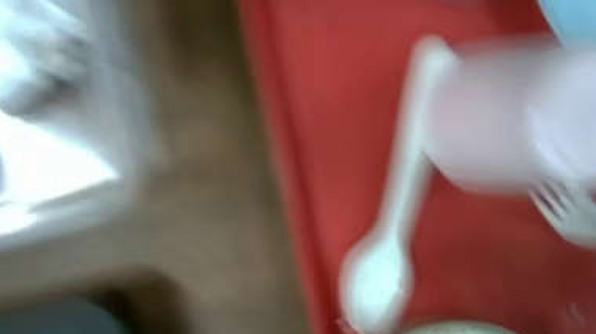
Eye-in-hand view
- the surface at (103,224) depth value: 287 mm
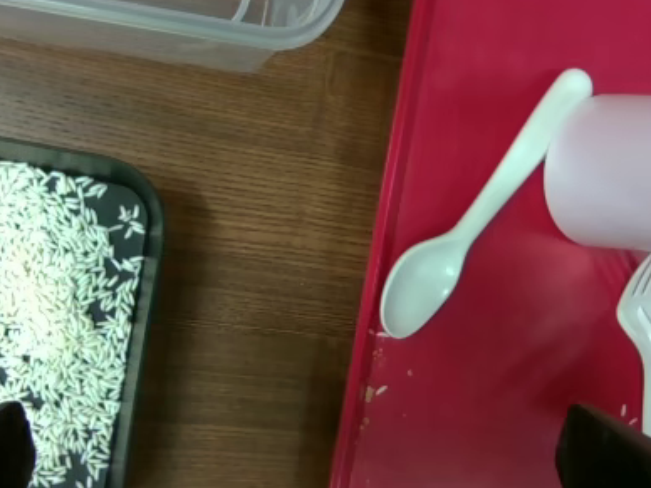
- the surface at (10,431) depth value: 87 mm
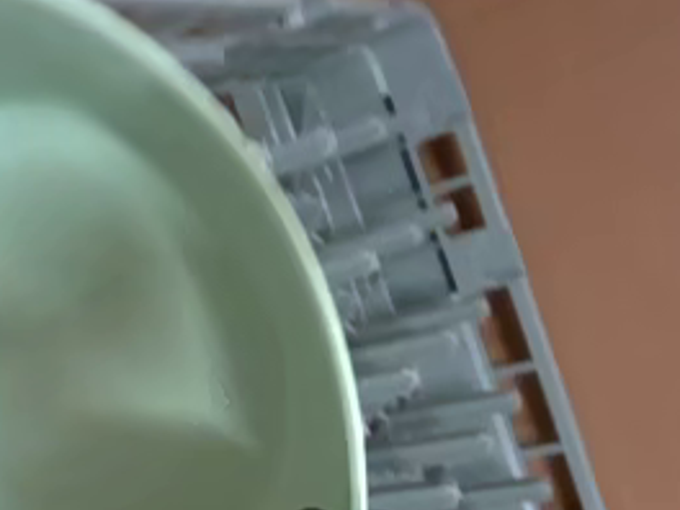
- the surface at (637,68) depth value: 458 mm
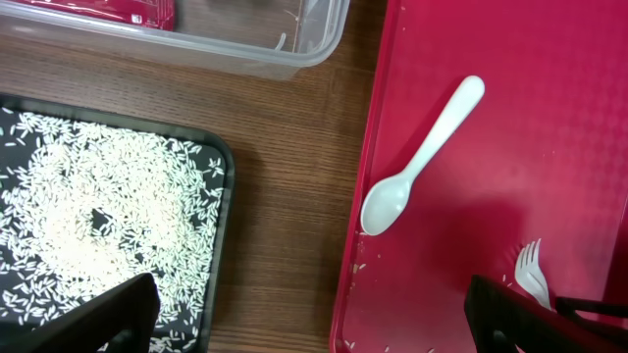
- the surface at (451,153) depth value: 274 mm
